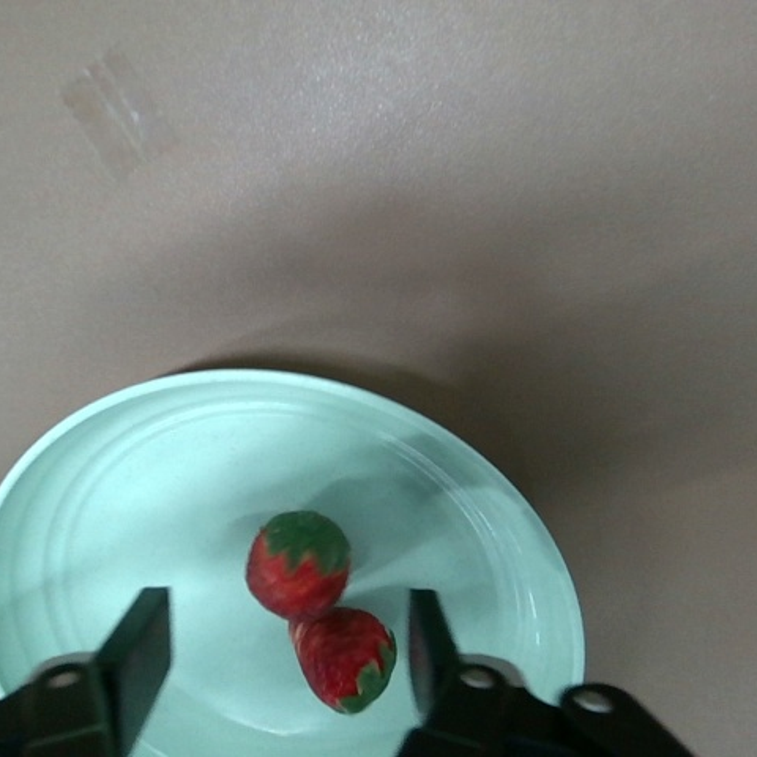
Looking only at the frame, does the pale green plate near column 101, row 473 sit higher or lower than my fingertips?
higher
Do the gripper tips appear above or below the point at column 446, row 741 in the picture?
above
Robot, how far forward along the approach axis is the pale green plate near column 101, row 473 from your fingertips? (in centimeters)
approximately 3.9 cm
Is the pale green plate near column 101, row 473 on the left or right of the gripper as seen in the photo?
left
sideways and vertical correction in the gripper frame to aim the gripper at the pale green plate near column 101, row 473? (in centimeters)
6.4 cm to the left and 3.0 cm up
